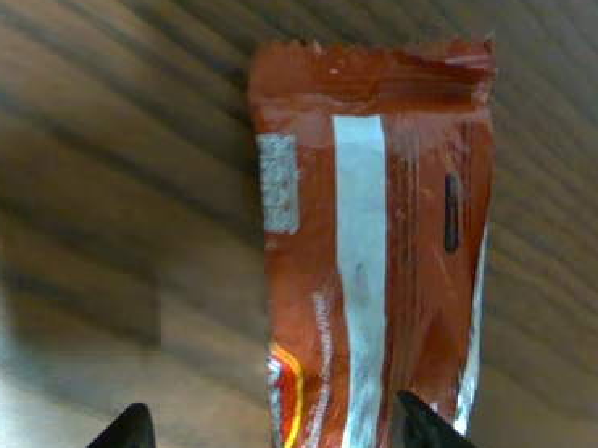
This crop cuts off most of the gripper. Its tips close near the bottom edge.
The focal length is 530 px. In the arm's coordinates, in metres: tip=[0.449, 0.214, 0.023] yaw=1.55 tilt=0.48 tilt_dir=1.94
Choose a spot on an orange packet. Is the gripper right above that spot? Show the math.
Orange packet: at (369, 115)
Where the gripper would land: (210, 381)
Gap right in the picture ≈ 0.033 m
Gap up in the picture ≈ 0.058 m
Picture right, in the arm's axes = (cos(yaw), sin(yaw)) = (cos(1.55), sin(1.55)) = (0.021, 1.000)
Picture up, in the arm's axes = (-sin(yaw), cos(yaw)) = (-1.000, 0.021)
Move = gap right · picture right + gap up · picture up = 0.033 · (0.021, 1.000) + 0.058 · (-1.000, 0.021) = (-0.057, 0.034) m
Goal = tip + move = (0.449, 0.214) + (-0.057, 0.034) = (0.392, 0.248) m
Distance to move = √((-0.057)² + 0.034²) = 0.066 m
Lined up (within 0.02 m)? 0.066 ≥ 0.02, so no
